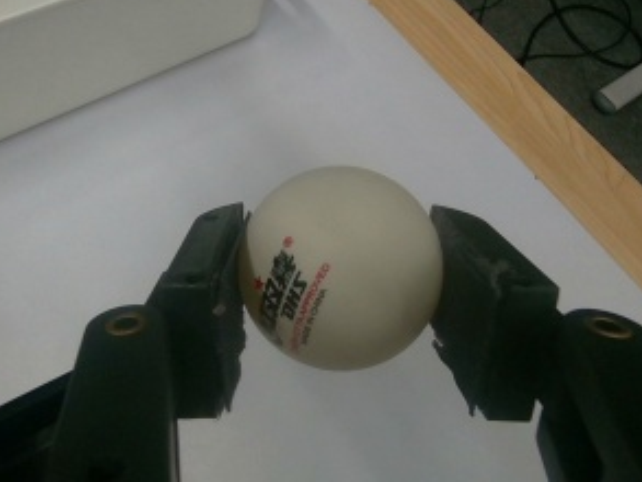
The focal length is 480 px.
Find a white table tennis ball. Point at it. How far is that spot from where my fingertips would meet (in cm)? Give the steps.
Where the fingertips would meet: at (326, 246), depth ≈ 11.2 cm
White table tennis ball: at (338, 261), depth ≈ 8.1 cm
Ahead = object depth − fingertip depth = 8.1 − 11.2 = -3.1 cm
Right of the fingertips ≈ 0.0 cm
Down from the fingertips ≈ 0.1 cm
Distance = √(ahead² + right² + down²) = √((-3.1)² + 0.0² + 0.1²) = 3.1 cm
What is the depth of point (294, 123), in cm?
35.0
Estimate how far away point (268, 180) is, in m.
0.329
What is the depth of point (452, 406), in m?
0.288
